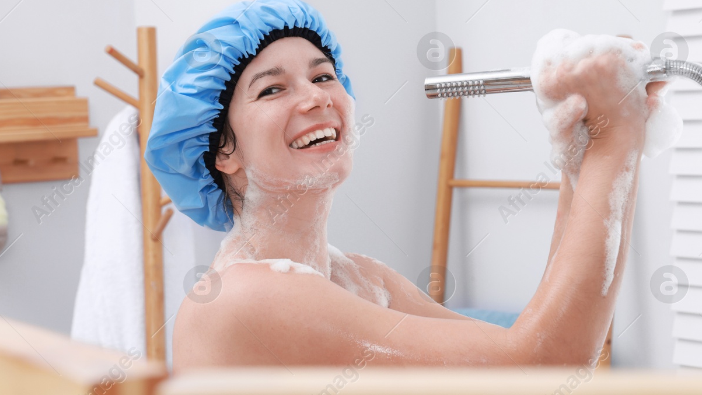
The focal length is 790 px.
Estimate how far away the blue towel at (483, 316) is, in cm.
188.4
